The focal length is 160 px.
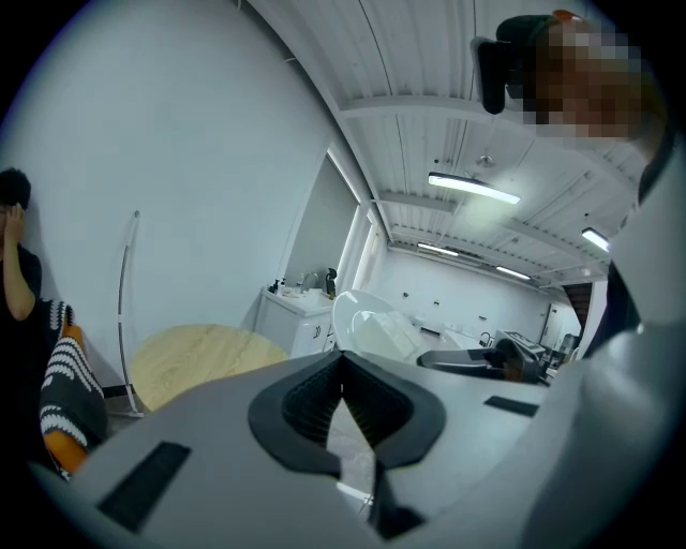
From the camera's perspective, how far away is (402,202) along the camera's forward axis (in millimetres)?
2751

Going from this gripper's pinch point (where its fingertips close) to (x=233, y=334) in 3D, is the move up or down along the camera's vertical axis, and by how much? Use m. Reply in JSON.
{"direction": "down", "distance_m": 0.234}

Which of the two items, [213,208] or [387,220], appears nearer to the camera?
[213,208]

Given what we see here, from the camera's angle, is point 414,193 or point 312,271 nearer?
point 312,271

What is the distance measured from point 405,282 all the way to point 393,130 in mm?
4099

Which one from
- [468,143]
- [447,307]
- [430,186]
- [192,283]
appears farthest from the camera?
[447,307]

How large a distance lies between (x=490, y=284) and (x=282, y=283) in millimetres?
5736

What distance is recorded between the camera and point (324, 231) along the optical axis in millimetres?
2210

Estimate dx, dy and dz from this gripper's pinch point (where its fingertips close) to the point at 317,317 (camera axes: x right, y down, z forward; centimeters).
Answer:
(-22.9, 33.5, 127.8)

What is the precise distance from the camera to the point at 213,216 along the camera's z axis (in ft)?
2.697

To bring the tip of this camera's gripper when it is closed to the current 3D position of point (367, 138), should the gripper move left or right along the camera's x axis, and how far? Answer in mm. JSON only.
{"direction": "right", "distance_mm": 303}

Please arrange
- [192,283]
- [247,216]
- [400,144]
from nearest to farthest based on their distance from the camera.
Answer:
1. [192,283]
2. [247,216]
3. [400,144]

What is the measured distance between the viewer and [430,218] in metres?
3.276

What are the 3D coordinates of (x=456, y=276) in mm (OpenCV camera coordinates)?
(3441, 68, 4349)

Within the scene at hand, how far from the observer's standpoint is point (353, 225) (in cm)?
301.8

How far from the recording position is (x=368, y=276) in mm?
4388

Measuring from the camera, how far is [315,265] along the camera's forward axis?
2235 mm

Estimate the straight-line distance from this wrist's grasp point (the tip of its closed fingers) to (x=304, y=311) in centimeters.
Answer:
110.9

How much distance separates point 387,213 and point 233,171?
3554 millimetres

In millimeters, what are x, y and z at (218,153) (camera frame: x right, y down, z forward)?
(-753, -726, 696)

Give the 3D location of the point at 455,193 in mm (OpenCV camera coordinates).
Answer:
(1814, -1304, 2159)

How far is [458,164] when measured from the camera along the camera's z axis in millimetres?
1577

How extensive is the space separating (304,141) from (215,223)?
109.5 centimetres

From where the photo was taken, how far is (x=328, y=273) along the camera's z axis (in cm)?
246.2

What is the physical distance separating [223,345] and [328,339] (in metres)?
1.325

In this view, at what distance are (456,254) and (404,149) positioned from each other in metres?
3.488

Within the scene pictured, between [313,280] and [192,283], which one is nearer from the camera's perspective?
[192,283]
